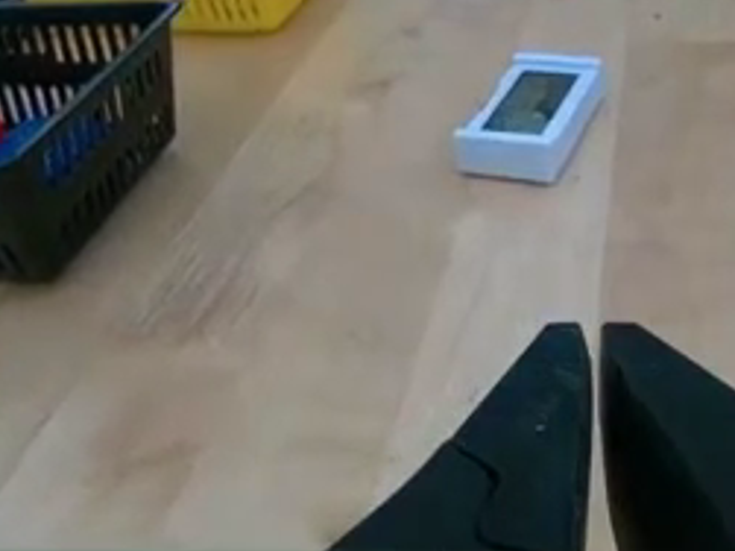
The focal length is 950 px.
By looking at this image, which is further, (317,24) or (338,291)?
(317,24)

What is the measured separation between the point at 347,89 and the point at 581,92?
4.12 inches

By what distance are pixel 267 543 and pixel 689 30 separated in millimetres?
275

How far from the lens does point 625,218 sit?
289mm

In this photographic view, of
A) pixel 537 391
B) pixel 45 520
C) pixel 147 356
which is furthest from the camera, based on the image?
pixel 147 356

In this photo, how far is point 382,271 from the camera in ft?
0.953

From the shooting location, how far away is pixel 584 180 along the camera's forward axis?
0.309m

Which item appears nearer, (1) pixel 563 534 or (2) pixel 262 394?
(1) pixel 563 534

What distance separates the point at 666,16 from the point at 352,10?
15.0cm

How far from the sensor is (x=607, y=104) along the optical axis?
34.4 centimetres

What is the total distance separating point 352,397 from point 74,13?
0.652ft

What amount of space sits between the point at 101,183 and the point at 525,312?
0.151 metres

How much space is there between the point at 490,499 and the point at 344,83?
34.0cm

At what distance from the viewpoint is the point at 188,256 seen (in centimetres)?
31.5

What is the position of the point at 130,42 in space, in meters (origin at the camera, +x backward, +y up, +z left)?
(-0.326, 0.079, 0.079)

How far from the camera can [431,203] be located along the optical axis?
314mm

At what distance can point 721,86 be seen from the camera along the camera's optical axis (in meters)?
0.339

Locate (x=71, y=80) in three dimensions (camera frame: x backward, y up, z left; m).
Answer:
(-0.374, 0.075, 0.111)

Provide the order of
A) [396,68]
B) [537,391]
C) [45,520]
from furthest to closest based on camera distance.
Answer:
[396,68] > [45,520] > [537,391]

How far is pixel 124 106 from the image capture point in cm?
32.8

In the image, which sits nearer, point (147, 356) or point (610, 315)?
point (610, 315)

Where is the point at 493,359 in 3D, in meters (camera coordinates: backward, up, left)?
(-0.252, -0.022, -0.034)

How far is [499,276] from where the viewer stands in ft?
0.911
